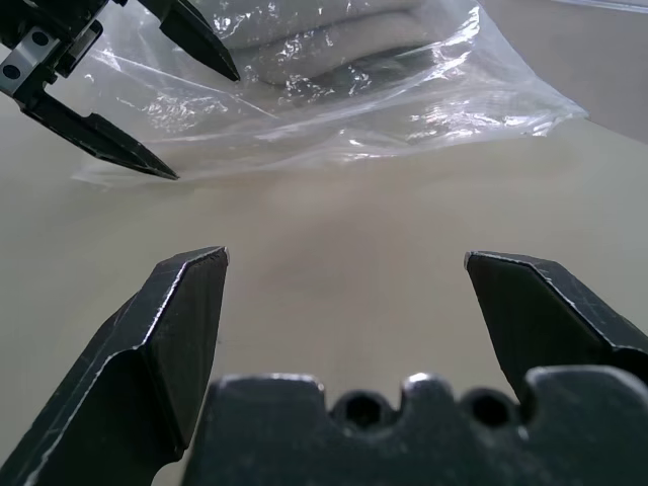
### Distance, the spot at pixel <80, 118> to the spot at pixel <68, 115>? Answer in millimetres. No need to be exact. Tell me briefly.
About 5 mm.

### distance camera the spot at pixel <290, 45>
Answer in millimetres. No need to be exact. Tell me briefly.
Maybe 254 mm.

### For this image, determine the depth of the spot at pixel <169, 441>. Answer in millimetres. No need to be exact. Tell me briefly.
That's 65 mm.

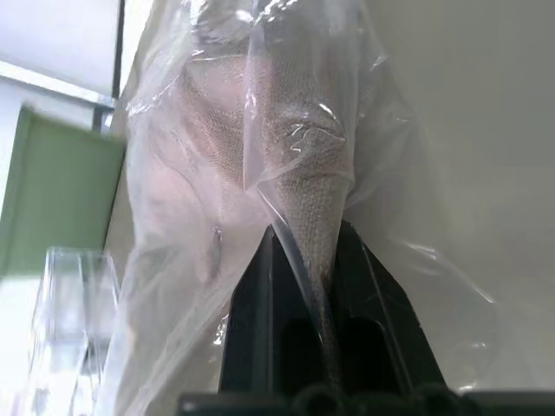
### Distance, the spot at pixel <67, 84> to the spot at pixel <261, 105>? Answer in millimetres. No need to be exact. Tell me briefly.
About 1066 mm.

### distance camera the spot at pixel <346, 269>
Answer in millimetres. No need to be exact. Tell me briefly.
Maybe 66 mm.

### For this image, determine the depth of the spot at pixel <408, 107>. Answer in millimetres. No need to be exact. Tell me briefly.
That's 103 mm.

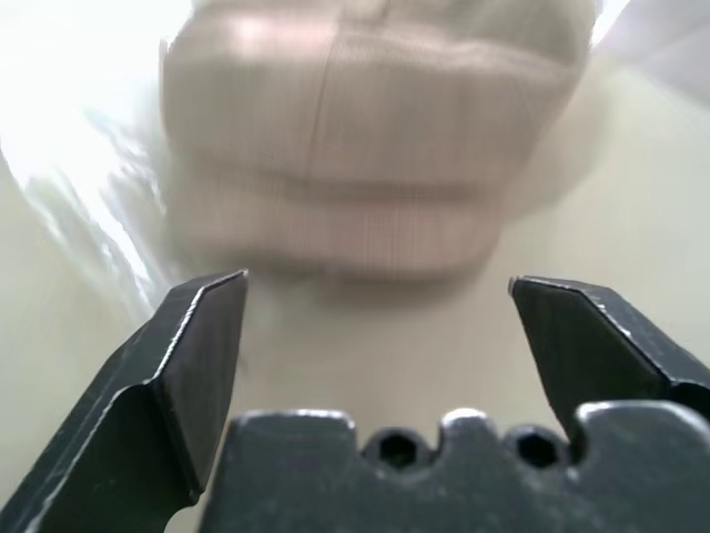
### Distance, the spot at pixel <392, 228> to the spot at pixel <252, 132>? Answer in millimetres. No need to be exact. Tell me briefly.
About 52 mm.

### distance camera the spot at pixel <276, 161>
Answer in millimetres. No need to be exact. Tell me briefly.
Maybe 134 mm.

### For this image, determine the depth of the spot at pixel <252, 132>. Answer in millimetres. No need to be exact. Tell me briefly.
That's 134 mm.

